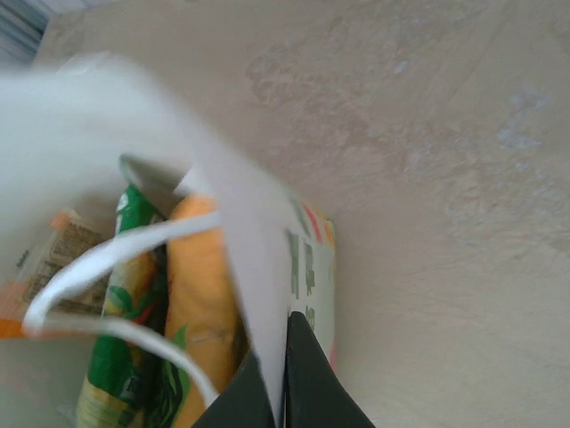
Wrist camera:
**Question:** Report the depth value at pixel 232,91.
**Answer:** 41.9cm.

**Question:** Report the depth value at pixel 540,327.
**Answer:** 25.2cm.

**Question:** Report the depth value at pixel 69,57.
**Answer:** 57.3cm.

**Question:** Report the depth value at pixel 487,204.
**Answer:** 28.5cm.

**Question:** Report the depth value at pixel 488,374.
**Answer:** 25.6cm.

